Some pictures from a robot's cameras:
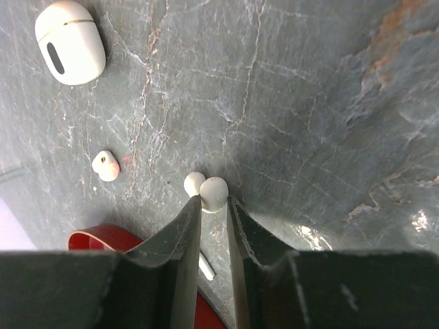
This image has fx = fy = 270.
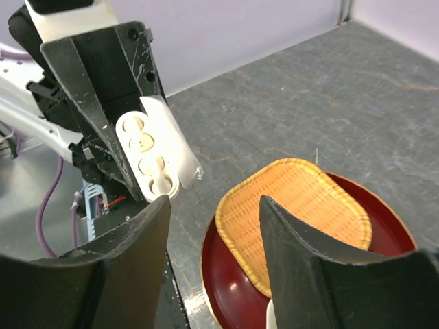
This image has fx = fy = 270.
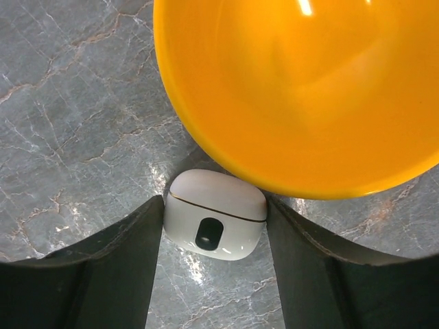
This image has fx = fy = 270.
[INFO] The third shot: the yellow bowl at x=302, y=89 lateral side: Right.
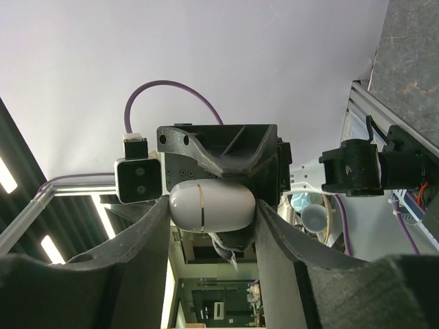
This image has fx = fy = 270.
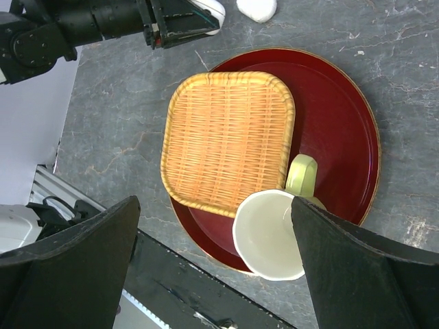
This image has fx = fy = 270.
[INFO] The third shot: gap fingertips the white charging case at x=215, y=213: 1.7 cm.
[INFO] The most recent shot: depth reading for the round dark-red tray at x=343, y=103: 32.5 cm.
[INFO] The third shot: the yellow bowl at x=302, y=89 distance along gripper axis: 2.9 cm.
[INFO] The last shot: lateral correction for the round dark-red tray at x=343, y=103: 15.6 cm to the right.
